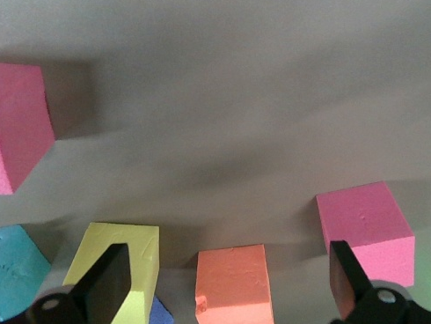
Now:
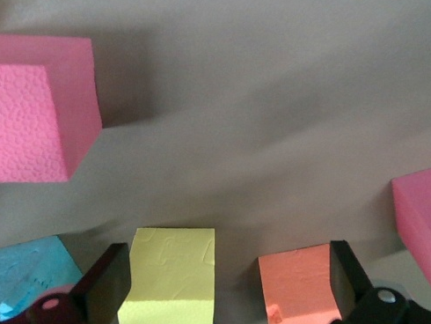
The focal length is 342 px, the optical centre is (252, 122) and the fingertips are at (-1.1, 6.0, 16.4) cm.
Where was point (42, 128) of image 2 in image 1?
out of view
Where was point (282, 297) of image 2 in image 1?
[211, 289]
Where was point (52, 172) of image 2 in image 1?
out of view
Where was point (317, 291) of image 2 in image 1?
[241, 287]
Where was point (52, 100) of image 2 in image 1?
out of view
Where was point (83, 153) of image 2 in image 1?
[30, 167]
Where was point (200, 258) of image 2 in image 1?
[140, 253]
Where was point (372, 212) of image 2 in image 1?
[300, 221]
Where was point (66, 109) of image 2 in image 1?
[10, 136]
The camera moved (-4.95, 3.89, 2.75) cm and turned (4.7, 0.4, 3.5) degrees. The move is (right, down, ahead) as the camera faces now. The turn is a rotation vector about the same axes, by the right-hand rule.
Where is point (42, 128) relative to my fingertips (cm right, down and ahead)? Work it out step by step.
Match in image 1: out of view, so can't triangulate
Depth by eye ≈ 15.8 cm
Right of the camera = (x − centre x) × depth ÷ focal length = (42 − 252) × 15.8 ÷ 342 = -9.7 cm
Down from the camera = (y − centre y) × depth ÷ focal length = (128 − 122) × 15.8 ÷ 342 = 0.3 cm
From the fingertips = (right, down, depth) − fingertips = (-9.7, 0.3, 15.8) − (-1.1, 6.0, 16.4) = (-8.6, -5.7, -0.6) cm
If I closed now, would that point be between the fingertips? no
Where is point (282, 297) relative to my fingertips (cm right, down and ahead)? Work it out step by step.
Match in image 1: (211, 289)
Lens distortion: small
Without the rotation = (211, 289) rotated by (-4.7, -0.4, -3.5) degrees = (218, 328)
Shift in x = 218 − 282 = -64 px
Pixels from centre = 218 − 252 = -34 px
Depth = (focal length × move right − pixels from centre × move ahead) ÷ shift = (342 × (-4.95) − (-34) × 2.75) ÷ (-64) = (-1692.9 − (-93.5)) ÷ (-64) = -1599.4 ÷ (-64) = 25.0 cm
Right of the camera = (x − centre x) × depth ÷ focal length = (282 − 252) × 25.0 ÷ 342 = 2.2 cm
Down from the camera = (y − centre y) × depth ÷ focal length = (297 − 122) × 25.0 ÷ 342 = 12.8 cm
From the fingertips = (right, down, depth) − fingertips = (2.2, 12.8, 25.0) − (-1.1, 6.0, 16.4) = (3.3, 6.8, 8.6) cm
If I closed now, would that point be between the fingertips? no
